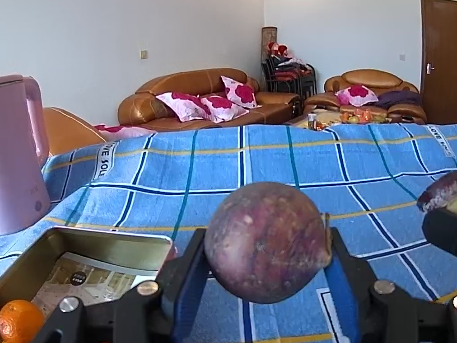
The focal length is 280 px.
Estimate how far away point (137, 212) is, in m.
0.33
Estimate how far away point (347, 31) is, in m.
3.80
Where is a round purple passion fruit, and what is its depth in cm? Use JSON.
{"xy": [267, 237], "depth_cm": 9.0}
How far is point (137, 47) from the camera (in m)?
2.37
